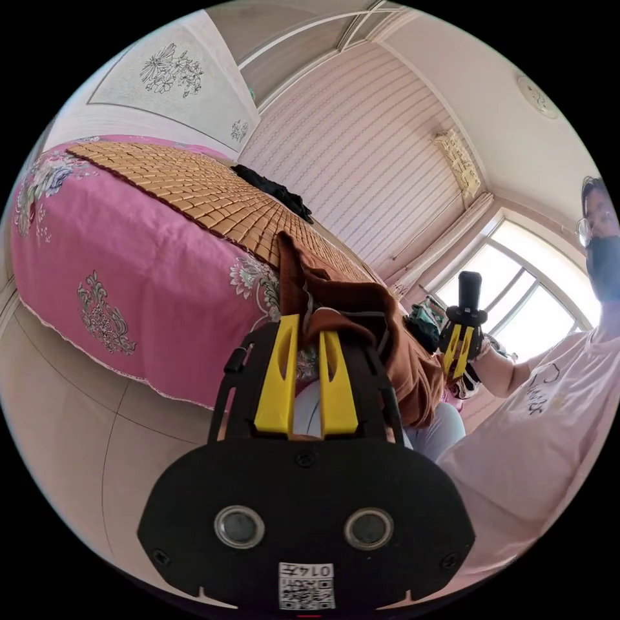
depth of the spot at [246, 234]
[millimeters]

261 mm

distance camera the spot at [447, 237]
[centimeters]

193.8 cm

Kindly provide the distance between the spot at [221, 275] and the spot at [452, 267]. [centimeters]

274.1 cm

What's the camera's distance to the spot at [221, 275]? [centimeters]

17.6 cm

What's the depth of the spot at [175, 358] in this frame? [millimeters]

193 mm

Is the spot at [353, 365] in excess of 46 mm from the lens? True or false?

true

